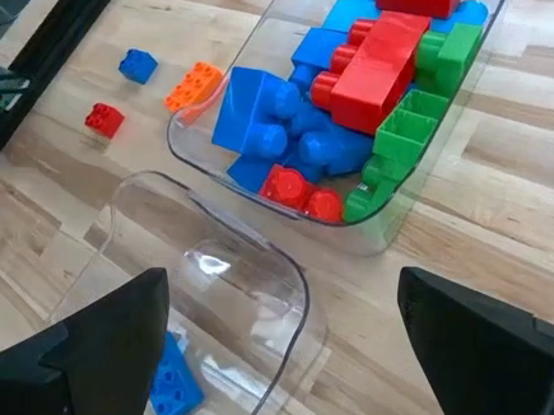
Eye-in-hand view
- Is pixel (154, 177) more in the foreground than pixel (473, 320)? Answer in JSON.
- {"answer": false}
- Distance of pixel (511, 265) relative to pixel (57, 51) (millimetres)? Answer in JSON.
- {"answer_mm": 587}
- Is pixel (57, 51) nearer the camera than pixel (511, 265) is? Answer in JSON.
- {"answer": false}
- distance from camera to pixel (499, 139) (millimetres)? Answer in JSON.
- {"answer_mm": 332}
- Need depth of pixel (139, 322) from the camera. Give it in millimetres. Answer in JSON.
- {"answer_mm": 82}
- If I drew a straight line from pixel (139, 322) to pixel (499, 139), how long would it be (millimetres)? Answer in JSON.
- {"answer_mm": 329}
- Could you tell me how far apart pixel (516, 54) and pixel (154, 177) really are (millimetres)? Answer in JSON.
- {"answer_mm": 347}
